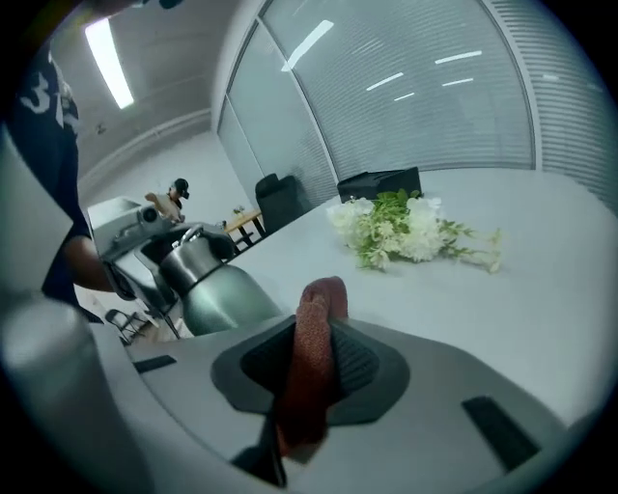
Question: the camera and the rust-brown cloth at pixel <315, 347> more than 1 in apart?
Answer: yep

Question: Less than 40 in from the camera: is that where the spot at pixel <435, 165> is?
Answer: yep

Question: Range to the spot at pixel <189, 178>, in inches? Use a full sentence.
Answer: From the lens, the spot at pixel <189, 178> is about 80.4 in away.

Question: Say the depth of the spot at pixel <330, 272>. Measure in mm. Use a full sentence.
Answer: The spot at pixel <330, 272> appears at a camera distance of 226 mm.

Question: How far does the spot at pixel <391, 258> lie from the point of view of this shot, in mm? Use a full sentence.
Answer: Relative to the camera, the spot at pixel <391, 258> sits at a depth of 196 mm.

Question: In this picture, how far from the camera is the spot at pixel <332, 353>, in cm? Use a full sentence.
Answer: In this image, the depth of the spot at pixel <332, 353> is roughly 8.2 cm.

